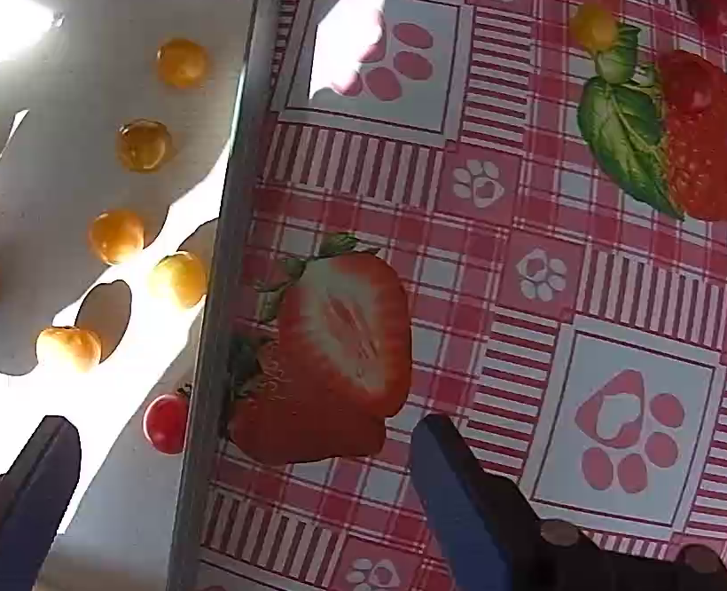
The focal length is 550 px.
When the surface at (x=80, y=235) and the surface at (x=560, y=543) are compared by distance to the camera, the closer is the surface at (x=560, y=543).
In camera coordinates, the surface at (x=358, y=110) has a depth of 204 mm.
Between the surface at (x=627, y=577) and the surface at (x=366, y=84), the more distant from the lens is the surface at (x=366, y=84).
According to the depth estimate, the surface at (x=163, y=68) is 200 mm from the camera.
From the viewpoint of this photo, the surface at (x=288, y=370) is 196 mm away.
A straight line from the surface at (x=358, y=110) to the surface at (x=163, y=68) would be 82 mm long.
